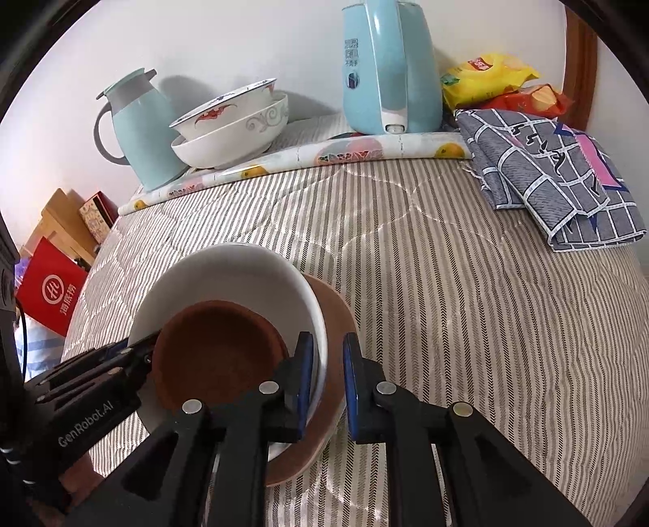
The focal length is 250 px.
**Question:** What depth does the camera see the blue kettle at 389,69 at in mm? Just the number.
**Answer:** 173

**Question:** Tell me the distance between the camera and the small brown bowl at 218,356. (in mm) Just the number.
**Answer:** 120

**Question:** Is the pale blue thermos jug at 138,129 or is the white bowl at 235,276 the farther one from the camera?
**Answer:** pale blue thermos jug

